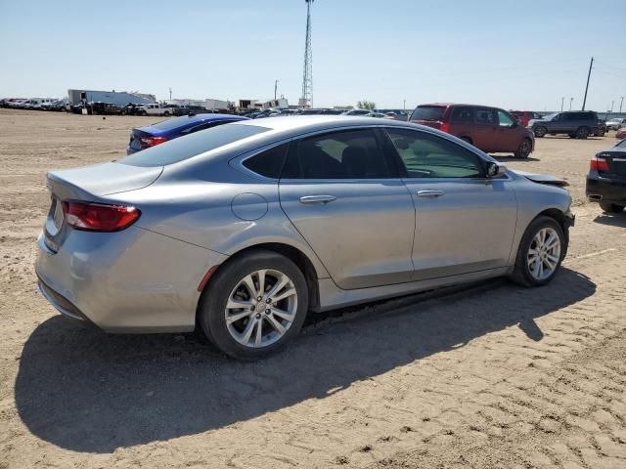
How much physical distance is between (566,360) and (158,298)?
8.98ft

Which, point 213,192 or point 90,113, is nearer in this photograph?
point 213,192

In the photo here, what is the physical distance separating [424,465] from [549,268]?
333cm

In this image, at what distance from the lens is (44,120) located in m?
41.7

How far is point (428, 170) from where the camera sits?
4.47 m

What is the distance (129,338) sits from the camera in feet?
12.6

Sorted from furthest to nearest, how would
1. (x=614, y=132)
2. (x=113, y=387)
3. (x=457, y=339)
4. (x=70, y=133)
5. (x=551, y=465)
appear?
(x=614, y=132) → (x=70, y=133) → (x=457, y=339) → (x=113, y=387) → (x=551, y=465)

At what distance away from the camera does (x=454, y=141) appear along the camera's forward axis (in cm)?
469

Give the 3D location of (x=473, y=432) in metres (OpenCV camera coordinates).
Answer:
(0.85, 1.05, 2.85)

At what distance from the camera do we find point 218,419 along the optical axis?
2.92 m

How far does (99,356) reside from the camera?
11.7ft

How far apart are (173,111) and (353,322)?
64.6 metres

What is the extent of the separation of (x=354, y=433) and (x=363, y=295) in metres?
1.33

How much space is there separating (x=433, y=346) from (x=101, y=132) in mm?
28925

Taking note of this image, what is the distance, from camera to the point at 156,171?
346 centimetres

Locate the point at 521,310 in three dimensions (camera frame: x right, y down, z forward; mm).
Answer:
(1789, 649, 4594)

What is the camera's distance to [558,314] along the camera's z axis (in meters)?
4.52

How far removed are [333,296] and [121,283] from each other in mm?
1471

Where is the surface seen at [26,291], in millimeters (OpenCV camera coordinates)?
(-2501, 500, 4688)

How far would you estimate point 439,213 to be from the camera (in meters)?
4.31

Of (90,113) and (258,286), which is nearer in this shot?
(258,286)

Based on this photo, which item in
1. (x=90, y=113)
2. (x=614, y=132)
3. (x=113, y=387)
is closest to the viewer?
(x=113, y=387)

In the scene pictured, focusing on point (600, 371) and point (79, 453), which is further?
point (600, 371)
